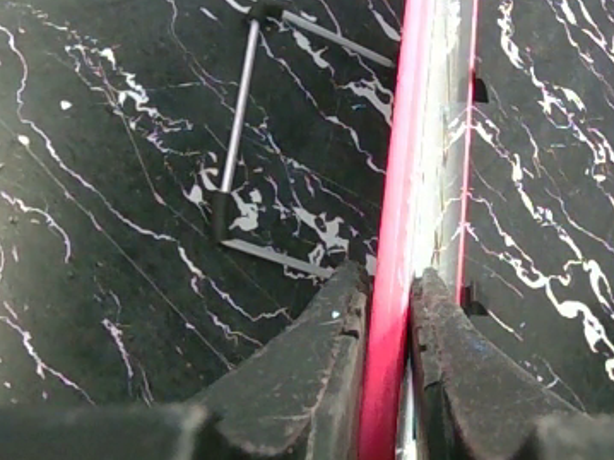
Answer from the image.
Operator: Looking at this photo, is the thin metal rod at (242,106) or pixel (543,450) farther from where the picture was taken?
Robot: thin metal rod at (242,106)
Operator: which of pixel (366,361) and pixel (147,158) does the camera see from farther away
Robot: pixel (147,158)
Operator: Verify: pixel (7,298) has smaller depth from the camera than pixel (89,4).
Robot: yep
